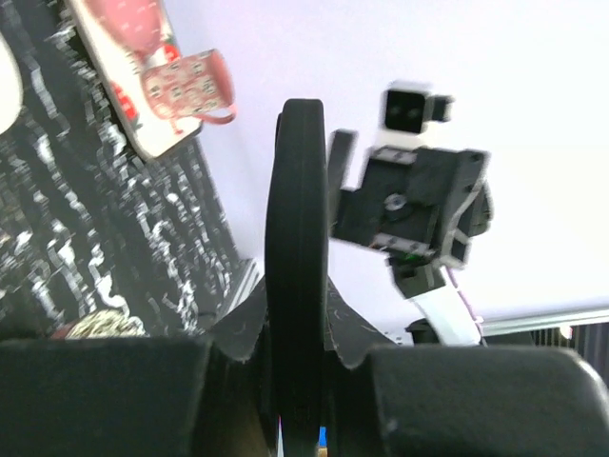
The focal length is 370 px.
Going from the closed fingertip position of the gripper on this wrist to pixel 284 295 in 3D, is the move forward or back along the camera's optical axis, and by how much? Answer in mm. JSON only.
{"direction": "back", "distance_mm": 76}

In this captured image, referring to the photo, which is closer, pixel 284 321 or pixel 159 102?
pixel 284 321

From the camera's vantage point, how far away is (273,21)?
717 millimetres

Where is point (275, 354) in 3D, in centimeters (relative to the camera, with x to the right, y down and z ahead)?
(-0.7, 2.6, 7.9)

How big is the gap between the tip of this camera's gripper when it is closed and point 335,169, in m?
0.188

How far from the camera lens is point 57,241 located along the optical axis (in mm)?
374

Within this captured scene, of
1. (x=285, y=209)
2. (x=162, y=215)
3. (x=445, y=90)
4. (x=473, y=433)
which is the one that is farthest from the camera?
(x=445, y=90)

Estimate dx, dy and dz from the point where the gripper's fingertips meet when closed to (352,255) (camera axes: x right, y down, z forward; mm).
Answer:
(114, 38, 747)

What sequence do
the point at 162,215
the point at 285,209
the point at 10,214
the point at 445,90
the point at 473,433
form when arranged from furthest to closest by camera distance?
the point at 445,90 → the point at 162,215 → the point at 10,214 → the point at 285,209 → the point at 473,433

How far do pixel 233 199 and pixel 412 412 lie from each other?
85.0cm

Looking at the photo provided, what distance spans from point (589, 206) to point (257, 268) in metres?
0.773

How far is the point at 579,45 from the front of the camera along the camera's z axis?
67.3 cm

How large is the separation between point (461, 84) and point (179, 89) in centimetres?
53.0

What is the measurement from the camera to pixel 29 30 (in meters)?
0.389

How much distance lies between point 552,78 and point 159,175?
0.740 metres

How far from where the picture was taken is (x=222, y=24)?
72.5cm

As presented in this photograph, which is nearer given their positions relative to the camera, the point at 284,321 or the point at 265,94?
the point at 284,321

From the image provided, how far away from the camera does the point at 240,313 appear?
0.097m

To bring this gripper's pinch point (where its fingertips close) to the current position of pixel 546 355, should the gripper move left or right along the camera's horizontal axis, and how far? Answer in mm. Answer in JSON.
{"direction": "right", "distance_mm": 24}

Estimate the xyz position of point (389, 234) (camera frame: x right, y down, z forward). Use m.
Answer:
(0.076, 0.002, 0.337)

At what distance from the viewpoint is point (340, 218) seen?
13.48 inches

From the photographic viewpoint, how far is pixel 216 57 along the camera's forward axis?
22.55 inches

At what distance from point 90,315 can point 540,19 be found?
839 mm

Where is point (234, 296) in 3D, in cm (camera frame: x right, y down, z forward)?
(-15.2, 13.7, 78.8)

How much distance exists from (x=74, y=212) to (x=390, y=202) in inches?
13.27

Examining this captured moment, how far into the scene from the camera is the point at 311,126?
0.092 metres

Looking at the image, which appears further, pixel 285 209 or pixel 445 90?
pixel 445 90
